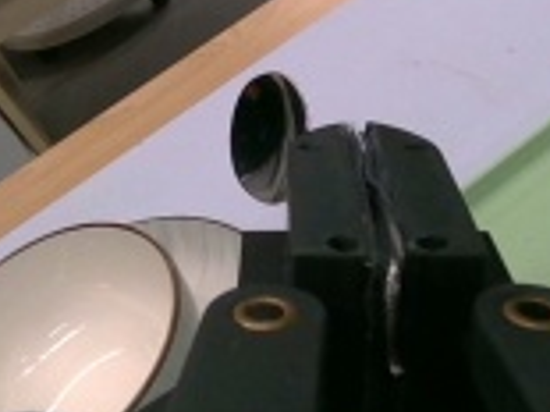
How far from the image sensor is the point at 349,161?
0.113 metres

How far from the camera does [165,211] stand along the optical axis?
42.2cm

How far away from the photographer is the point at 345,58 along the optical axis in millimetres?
455

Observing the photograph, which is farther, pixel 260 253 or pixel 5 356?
pixel 5 356

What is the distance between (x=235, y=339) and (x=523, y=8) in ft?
1.310

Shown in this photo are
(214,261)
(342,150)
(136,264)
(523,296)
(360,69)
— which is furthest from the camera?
(360,69)

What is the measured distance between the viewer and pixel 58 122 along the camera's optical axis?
1.712 meters

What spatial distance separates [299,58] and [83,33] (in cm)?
151.9

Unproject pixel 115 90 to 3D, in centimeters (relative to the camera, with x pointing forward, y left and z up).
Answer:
(171.1, 35.7, 25.9)

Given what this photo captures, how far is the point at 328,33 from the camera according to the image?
1.577ft

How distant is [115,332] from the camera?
326 millimetres

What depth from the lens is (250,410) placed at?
62 mm

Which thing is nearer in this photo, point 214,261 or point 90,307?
point 90,307

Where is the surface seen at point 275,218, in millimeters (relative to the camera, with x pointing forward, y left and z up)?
(385, 0, -6)

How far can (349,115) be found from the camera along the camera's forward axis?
0.419 meters

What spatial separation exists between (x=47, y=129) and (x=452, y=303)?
1719 millimetres

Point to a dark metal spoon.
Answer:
[264,136]

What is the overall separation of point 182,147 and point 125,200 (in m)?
0.046
